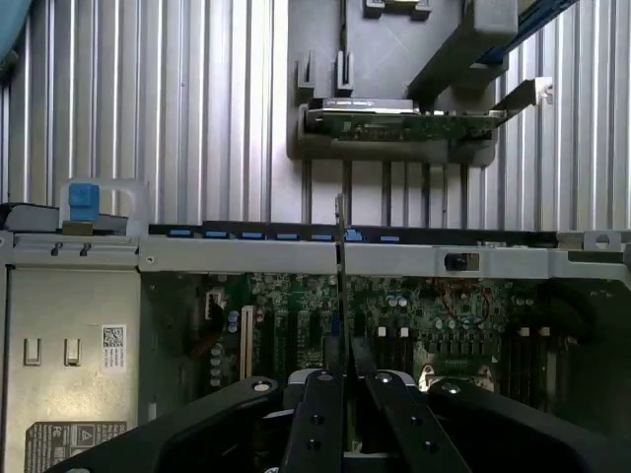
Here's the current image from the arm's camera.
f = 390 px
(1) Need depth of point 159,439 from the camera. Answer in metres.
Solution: 0.077
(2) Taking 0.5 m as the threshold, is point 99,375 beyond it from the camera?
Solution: no
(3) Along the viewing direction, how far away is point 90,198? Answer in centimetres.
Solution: 20.4
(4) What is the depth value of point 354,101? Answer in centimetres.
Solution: 30.3
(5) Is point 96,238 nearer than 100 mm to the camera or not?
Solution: no
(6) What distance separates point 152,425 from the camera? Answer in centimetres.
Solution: 8.3
